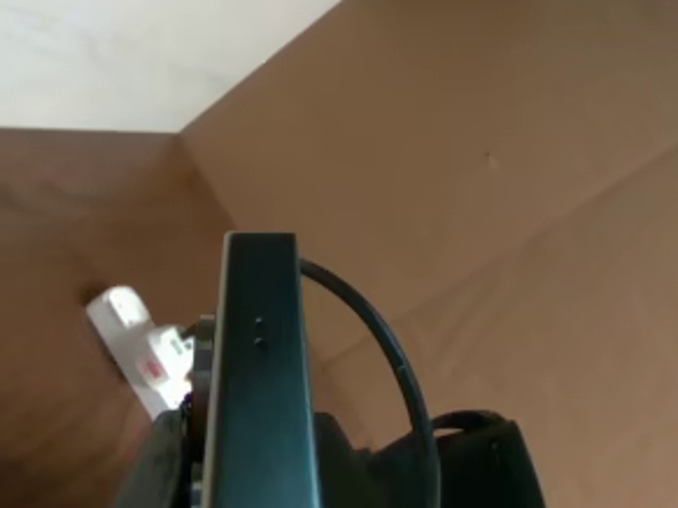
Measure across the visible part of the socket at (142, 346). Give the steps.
True span ≈ 6.8 cm
Endpoints: (116, 363), (176, 326)
Span in pixels = √((176 - 116)² + (363 - 326)²) = 70 px
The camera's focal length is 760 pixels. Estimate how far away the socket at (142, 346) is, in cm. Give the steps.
Distance from the camera = focal length × true span / span in pixels = 760 × 6.8 / 70 = 73.8 cm
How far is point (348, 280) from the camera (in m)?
1.083
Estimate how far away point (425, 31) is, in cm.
102.8
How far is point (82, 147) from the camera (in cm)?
91.3
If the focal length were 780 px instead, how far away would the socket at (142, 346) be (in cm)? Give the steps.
Distance from the camera = focal length × true span / span in pixels = 780 × 6.8 / 70 = 75.8 cm
